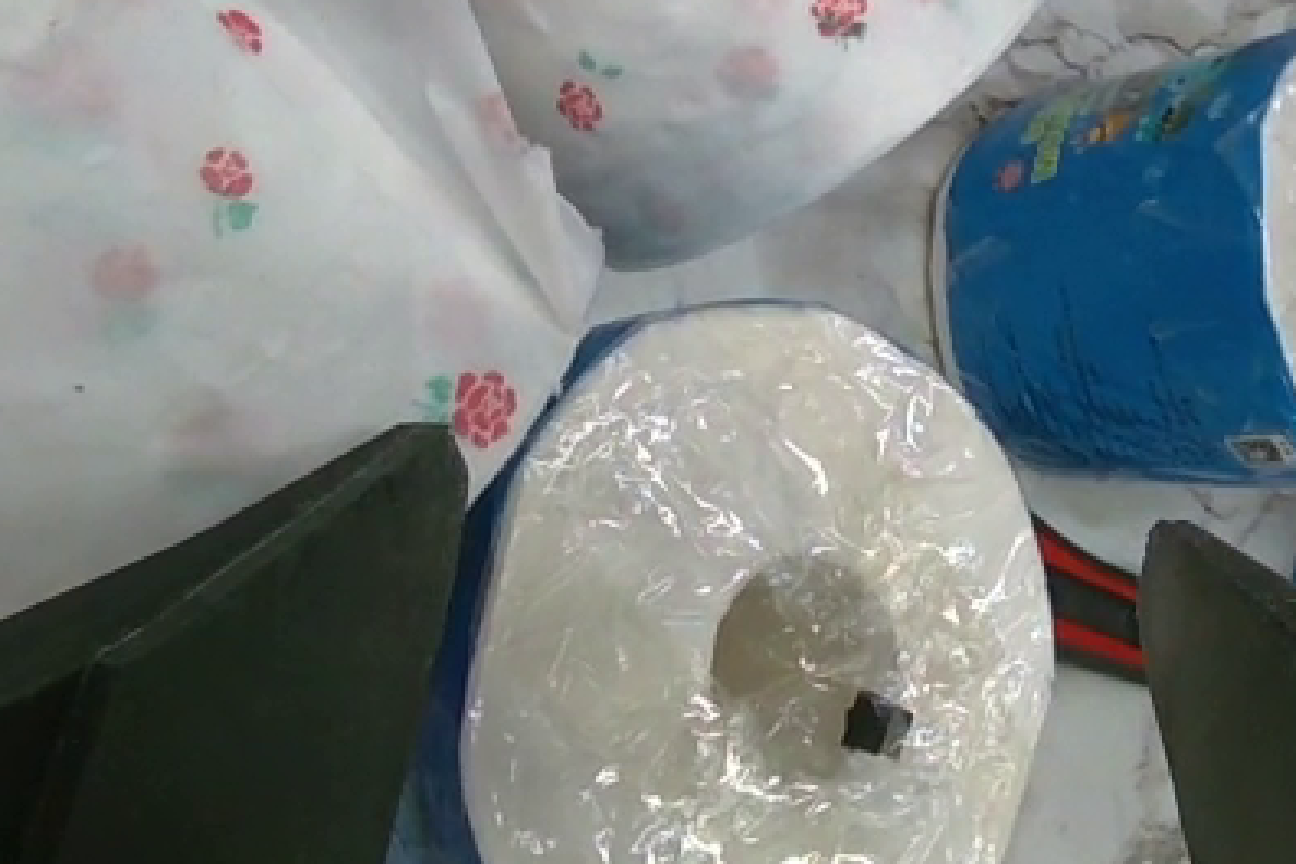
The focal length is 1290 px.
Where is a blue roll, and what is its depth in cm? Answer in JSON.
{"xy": [1160, 312], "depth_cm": 30.1}
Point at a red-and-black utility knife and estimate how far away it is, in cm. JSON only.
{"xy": [1094, 597], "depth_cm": 37.0}
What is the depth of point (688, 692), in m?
0.17
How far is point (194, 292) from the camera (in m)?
0.13
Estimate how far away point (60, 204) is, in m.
0.12
